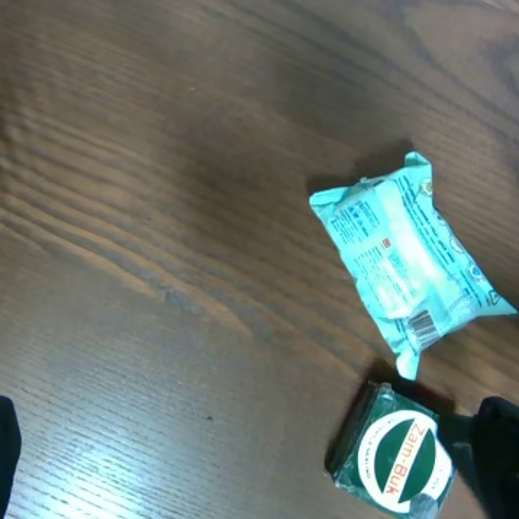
how much further does the gripper need to advance to be level with the teal packet at (426, 292)
Answer: About 165 mm along the axis.
How far must I translate sideways so my jaws align with the teal packet at (426, 292)?
Answer: Approximately 108 mm to the right.
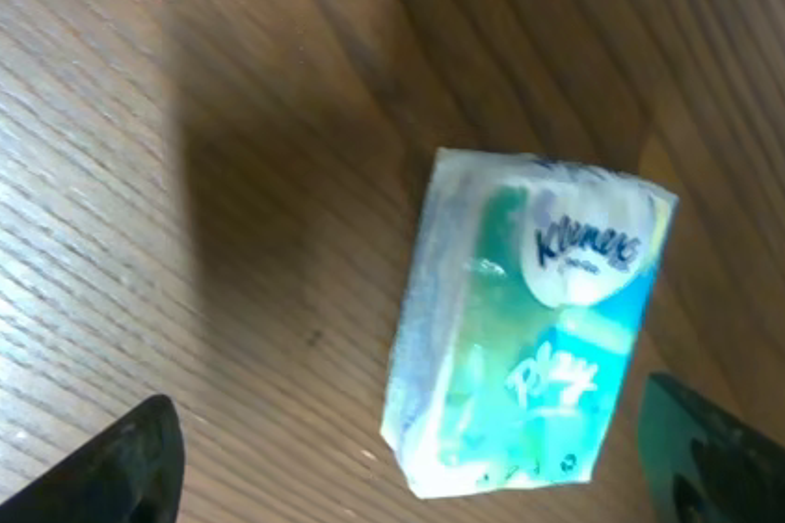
how much further does the gripper need to advance to be level with the green-and-white Kleenex tissue pack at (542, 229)
Answer: About 28 mm along the axis.
How far must I translate sideways so my jaws align with the green-and-white Kleenex tissue pack?
Answer: Approximately 27 mm to the right.
